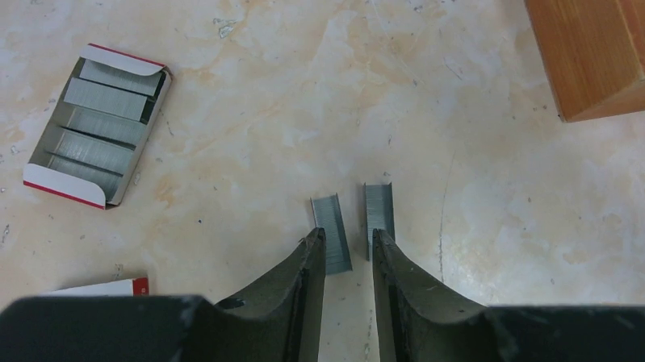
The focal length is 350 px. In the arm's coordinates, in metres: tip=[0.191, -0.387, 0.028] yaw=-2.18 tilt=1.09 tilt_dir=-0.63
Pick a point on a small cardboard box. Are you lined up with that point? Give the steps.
Small cardboard box: at (79, 167)
Where the gripper would land if lowered straight down: (346, 241)
Error right in the picture ≈ -0.121 m
Error up in the picture ≈ 0.030 m
Picture right, in the arm's axes = (cos(yaw), sin(yaw)) = (cos(-2.18), sin(-2.18)) = (-0.572, -0.820)
Picture up, in the arm's axes = (-sin(yaw), cos(yaw)) = (0.820, -0.572)
Move = error right · picture right + error up · picture up = -0.121 · (-0.572, -0.820) + 0.030 · (0.820, -0.572) = (0.094, 0.082) m
New position = tip + move = (0.191, -0.387) + (0.094, 0.082) = (0.285, -0.305) m
Length of the move = √(0.094² + 0.082²) = 0.125 m
Lined up (within 0.02 m)? 0.125 ≥ 0.02, so no
